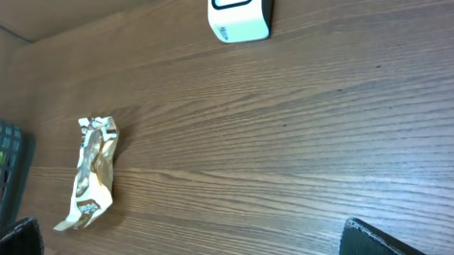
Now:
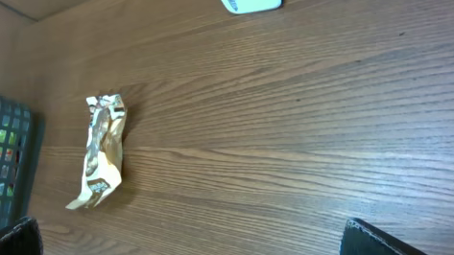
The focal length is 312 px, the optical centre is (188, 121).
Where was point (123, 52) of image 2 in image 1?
[116, 75]
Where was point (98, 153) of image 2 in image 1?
[89, 174]
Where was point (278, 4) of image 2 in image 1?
[266, 35]
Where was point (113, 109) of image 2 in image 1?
[105, 131]
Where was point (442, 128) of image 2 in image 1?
[417, 154]
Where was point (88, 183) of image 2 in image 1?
[78, 204]
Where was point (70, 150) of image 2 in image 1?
[60, 170]
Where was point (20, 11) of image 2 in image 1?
[15, 32]
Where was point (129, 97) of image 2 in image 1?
[121, 119]
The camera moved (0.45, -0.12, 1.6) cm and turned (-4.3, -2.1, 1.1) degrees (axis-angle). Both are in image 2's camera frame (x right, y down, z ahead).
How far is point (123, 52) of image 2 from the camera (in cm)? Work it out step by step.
Match in image 1: (116, 75)
Lens distortion: small
Without the rotation = (116, 75) rotated by (4.3, 2.1, -1.1) degrees = (126, 53)
Parallax in x = 126 - 123 = 3 px, too small to triangulate
Depth by eye ≈ 64.6 cm
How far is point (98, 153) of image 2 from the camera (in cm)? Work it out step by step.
Match in image 1: (89, 174)
Lens distortion: small
Without the rotation = (89, 174) rotated by (4.3, 2.1, -1.1) degrees = (103, 151)
Parallax in x = 103 - 98 = 5 px, too small to triangulate
Depth by eye ≈ 53.5 cm
